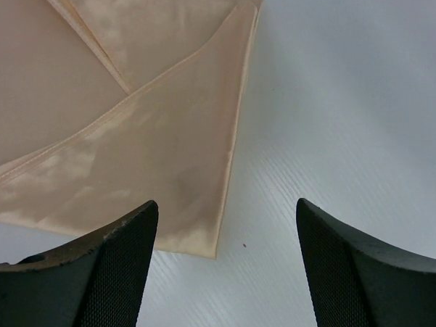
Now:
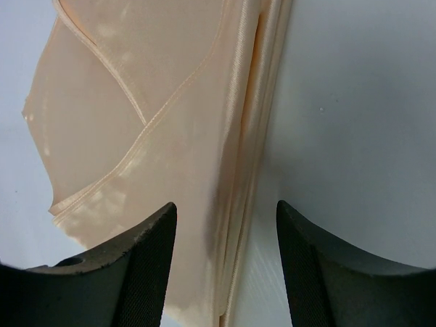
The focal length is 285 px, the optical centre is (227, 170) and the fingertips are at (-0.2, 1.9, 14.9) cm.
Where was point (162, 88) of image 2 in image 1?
[153, 64]
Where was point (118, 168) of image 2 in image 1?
[85, 131]
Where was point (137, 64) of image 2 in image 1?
[127, 41]
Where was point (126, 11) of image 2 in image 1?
[124, 0]
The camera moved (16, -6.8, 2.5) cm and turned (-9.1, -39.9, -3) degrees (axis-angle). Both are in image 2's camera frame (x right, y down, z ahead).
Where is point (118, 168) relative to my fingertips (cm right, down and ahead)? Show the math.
Same point in image 1: (85, 131)
Lens distortion: small
With the camera's turn undone = (85, 131) rotated by (9.1, 39.9, 3) degrees = (298, 85)
Parallax in x = 298 - 118 = 180 px
Pixels from centre = 298 - 227 = 71 px
Depth = (focal length · move right - pixels from centre · move ahead) / parallax = (285 · 16 - 71 · 2.5) / 180 = (4560 - 177.5) / 180 = 4382.5 / 180 = 24.3 cm
Right of the camera = (x - centre x) · depth / focal length = (118 - 227) · 24.3 / 285 = -9.3 cm
Down from the camera = (y - centre y) · depth / focal length = (168 - 170) · 24.3 / 285 = -0.2 cm
From the fingertips = (right, down, depth) - fingertips = (-9.3, -0.2, 24.3) - (-0.2, 1.9, 14.9) = (-9.1, -2.1, 9.4) cm
Would closing now pinch that exact spot? no
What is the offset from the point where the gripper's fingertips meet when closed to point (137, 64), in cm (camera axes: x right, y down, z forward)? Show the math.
Same point in image 1: (127, 41)
Lens distortion: small
With the camera's turn undone = (127, 41) rotated by (9.1, 39.9, 3) degrees = (344, -22)
Parallax in x = 344 - 137 = 207 px
Pixels from centre = 344 - 227 = 117 px
Depth = (focal length · move right - pixels from centre · move ahead) / parallax = (285 · 16 - 117 · 2.5) / 207 = (4560 - 292.5) / 207 = 4267.5 / 207 = 20.6 cm
Right of the camera = (x - centre x) · depth / focal length = (137 - 227) · 20.6 / 285 = -6.5 cm
Down from the camera = (y - centre y) · depth / focal length = (64 - 170) · 20.6 / 285 = -7.7 cm
From the fingertips = (right, down, depth) - fingertips = (-6.5, -7.7, 20.6) - (-0.2, 1.9, 14.9) = (-6.3, -9.6, 5.7) cm
Would closing now pinch that exact spot? no
